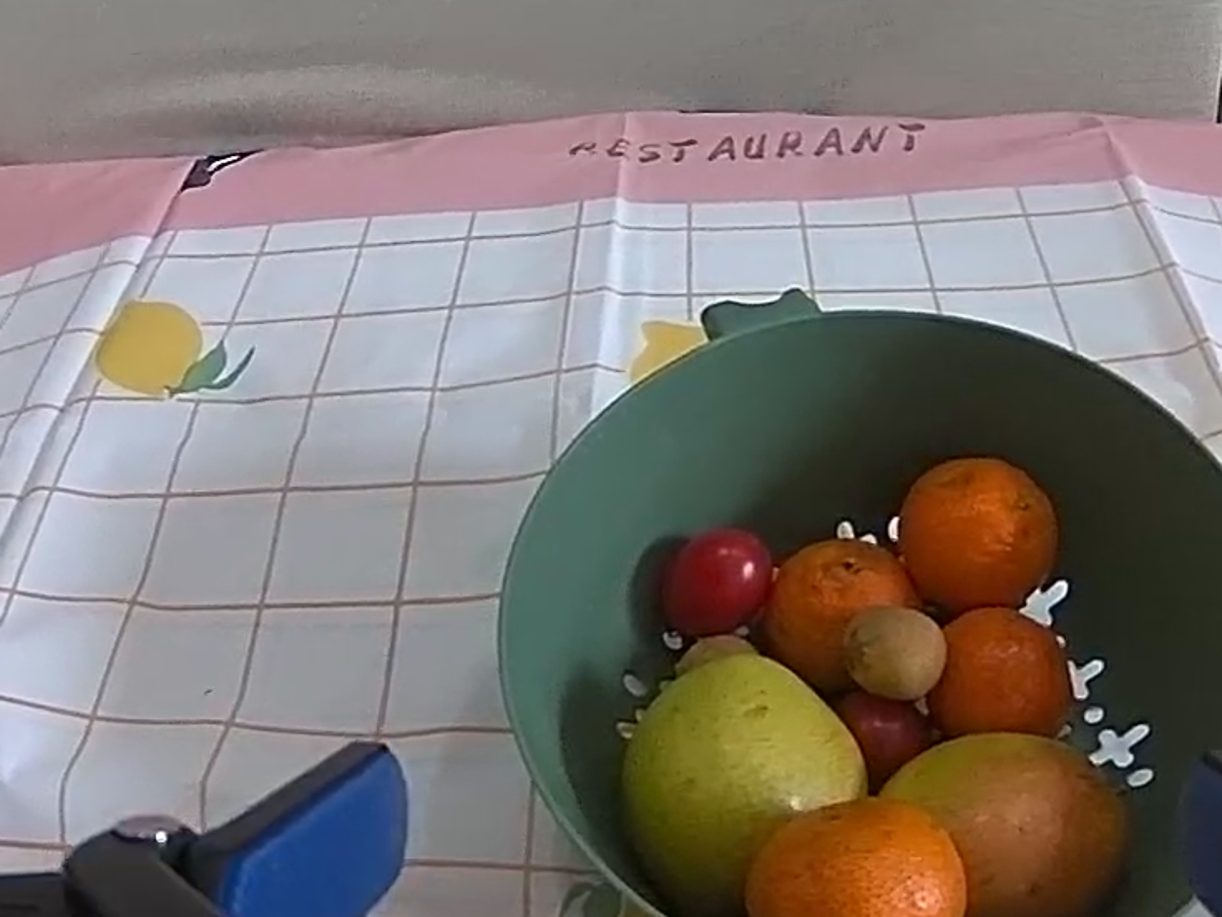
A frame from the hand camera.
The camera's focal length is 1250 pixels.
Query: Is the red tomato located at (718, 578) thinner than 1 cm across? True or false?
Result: False.
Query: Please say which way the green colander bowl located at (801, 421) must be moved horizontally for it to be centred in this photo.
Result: Left.
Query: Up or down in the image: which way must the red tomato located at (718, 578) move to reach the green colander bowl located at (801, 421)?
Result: Up.
